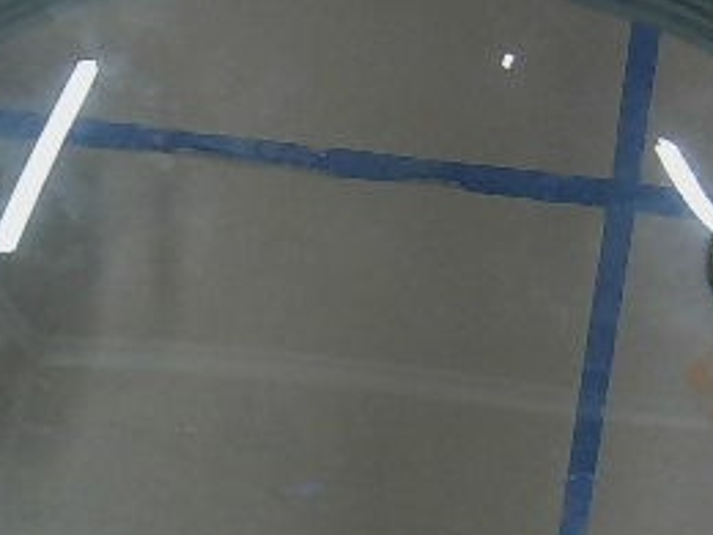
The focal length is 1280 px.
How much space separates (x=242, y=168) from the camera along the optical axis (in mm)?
449

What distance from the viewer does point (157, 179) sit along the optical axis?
1.471ft

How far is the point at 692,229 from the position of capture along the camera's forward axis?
17.83 inches

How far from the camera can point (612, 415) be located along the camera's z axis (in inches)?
18.03

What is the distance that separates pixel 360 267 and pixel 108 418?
0.11m

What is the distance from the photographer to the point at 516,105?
17.68 inches

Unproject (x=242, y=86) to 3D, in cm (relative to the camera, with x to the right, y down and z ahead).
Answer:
(-4.0, -6.3, 44.7)

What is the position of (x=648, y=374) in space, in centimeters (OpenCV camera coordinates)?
(10.3, 3.8, 45.7)

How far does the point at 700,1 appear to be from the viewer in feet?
0.69

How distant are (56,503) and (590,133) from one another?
232mm

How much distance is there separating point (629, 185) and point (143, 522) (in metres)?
0.21

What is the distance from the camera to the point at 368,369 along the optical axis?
455mm

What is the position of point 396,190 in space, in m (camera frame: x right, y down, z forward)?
(0.014, -0.027, 0.450)

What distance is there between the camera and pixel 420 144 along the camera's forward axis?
0.45 metres

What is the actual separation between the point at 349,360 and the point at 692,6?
262 mm

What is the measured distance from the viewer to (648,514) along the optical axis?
0.46m

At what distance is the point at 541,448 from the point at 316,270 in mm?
103

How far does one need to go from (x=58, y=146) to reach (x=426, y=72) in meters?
0.13
